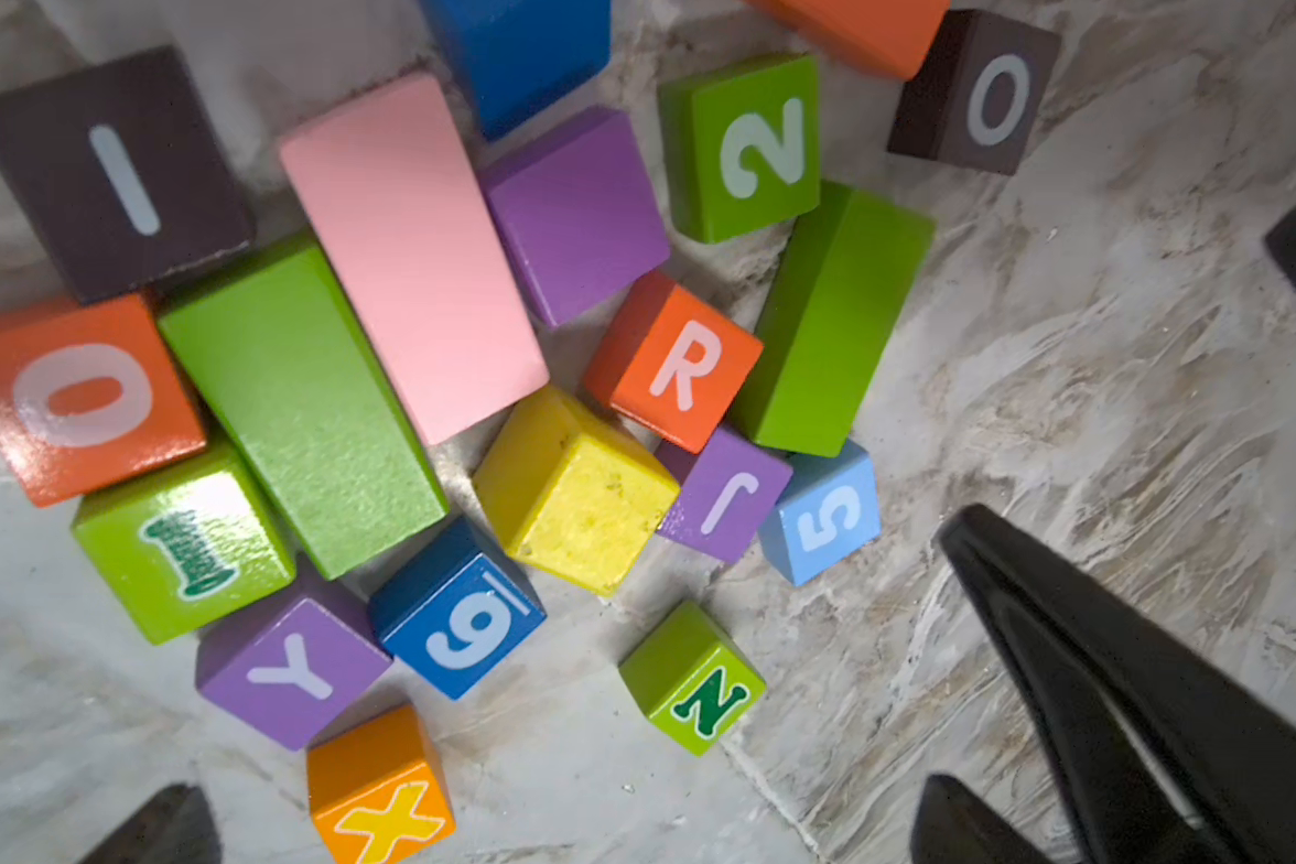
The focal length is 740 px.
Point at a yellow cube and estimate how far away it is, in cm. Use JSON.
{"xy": [575, 495], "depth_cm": 14.9}
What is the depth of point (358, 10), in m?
0.13
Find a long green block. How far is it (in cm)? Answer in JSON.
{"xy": [830, 317], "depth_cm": 17.6}
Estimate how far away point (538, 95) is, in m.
0.14
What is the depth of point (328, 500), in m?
0.14
